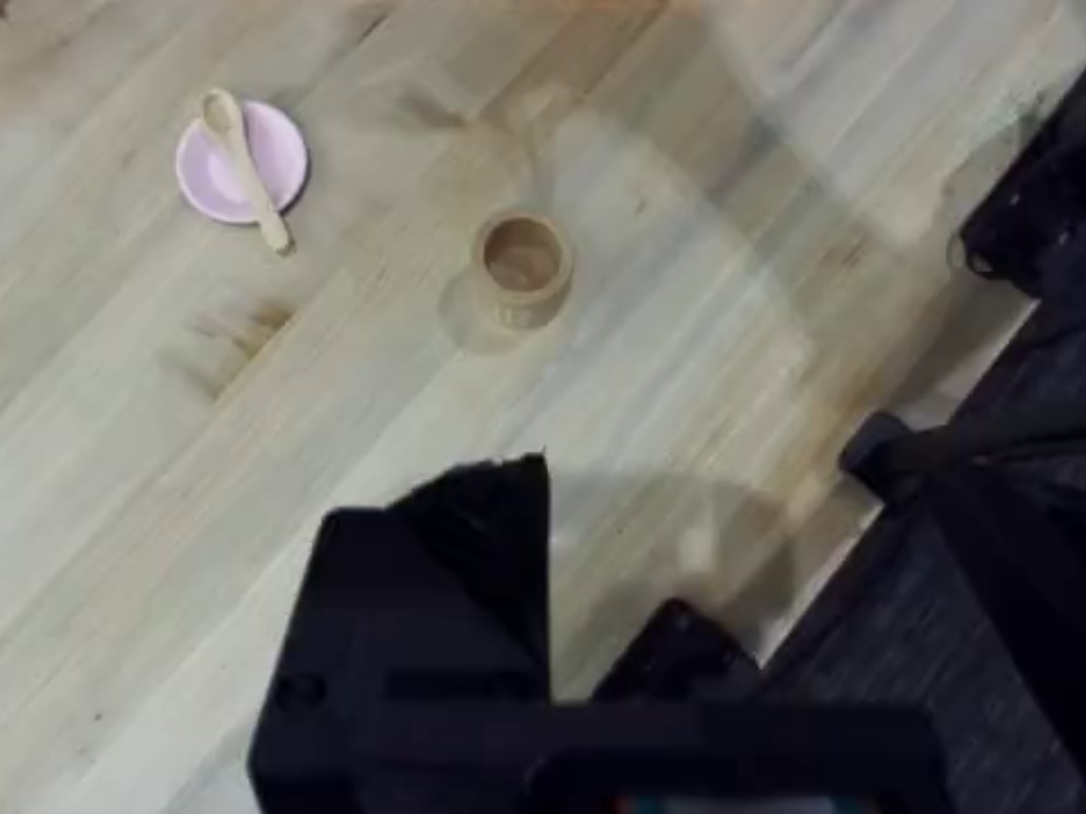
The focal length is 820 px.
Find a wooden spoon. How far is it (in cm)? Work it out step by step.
Pixel: (222, 114)
Endpoints: (210, 91), (291, 252)
Size in the image = √((291 - 210)² + (252 - 91)²) = 180 px
Physical size ≈ 11.6 cm
Depth = focal length · physical size / size in the image = 820 · 11.6 / 180 = 52.8 cm
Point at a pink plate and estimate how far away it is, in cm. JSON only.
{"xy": [277, 145], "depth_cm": 51.5}
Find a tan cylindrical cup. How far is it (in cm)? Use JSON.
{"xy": [523, 249], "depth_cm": 48.4}
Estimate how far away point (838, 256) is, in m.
0.53
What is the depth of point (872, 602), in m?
1.30
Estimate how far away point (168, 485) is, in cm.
48.8
